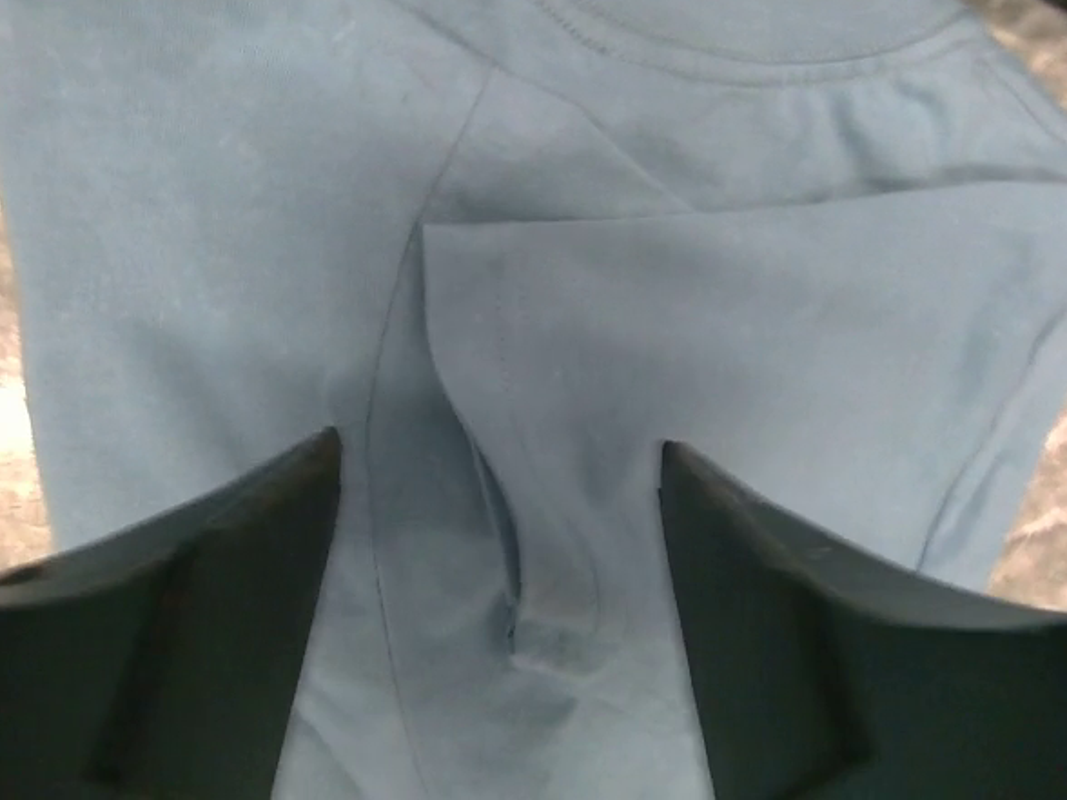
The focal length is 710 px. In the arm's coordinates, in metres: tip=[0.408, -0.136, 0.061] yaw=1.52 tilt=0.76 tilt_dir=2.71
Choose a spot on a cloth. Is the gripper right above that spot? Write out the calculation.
Cloth: at (512, 205)
Going straight down, the gripper lands at: (450, 403)
Error right in the image ≈ 0.016 m
Error up in the image ≈ 0.053 m
Image right, in the arm's axes = (cos(yaw), sin(yaw)) = (cos(1.52), sin(1.52)) = (0.051, 0.999)
Image up, in the arm's axes = (-sin(yaw), cos(yaw)) = (-0.999, 0.051)
Move = error right * image right + error up * image up = 0.016 * (0.051, 0.999) + 0.053 * (-0.999, 0.051) = (-0.052, 0.019) m
Goal = tip + move = (0.408, -0.136) + (-0.052, 0.019) = (0.356, -0.117) m
Length of the move = sqrt((-0.052)^2 + 0.019^2) = 0.055 m
Lined up (within 0.02 m)? 0.055 >= 0.02, so no
